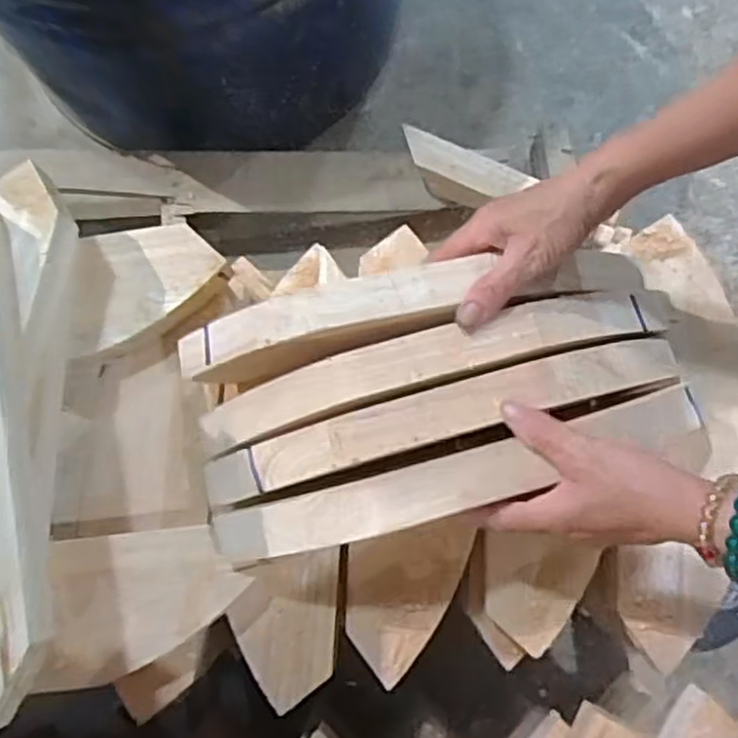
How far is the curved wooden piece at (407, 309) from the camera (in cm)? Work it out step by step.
Edge pixels: (180, 365), (622, 256)
Actual size ≈ 31.8 cm
Size in pixels = √((622 - 180)² + (365 - 256)²) = 455 px
Focal length ≈ 730 px
Distance from the camera = focal length × actual size / size in pixels = 730 × 31.8 / 455 = 51.0 cm
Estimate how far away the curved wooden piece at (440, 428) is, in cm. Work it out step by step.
Edge pixels: (207, 488), (668, 353)
Actual size ≈ 31.5 cm
Size in pixels = √((668 - 207)² + (488 - 353)²) = 480 px
Distance from the camera = focal length × actual size / size in pixels = 730 × 31.5 / 480 = 47.9 cm
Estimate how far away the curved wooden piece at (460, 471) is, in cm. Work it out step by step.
Edge pixels: (226, 557), (700, 426)
Actual size ≈ 31.8 cm
Size in pixels = √((700 - 226)² + (557 - 426)²) = 492 px
Distance from the camera = focal length × actual size / size in pixels = 730 × 31.8 / 492 = 47.2 cm
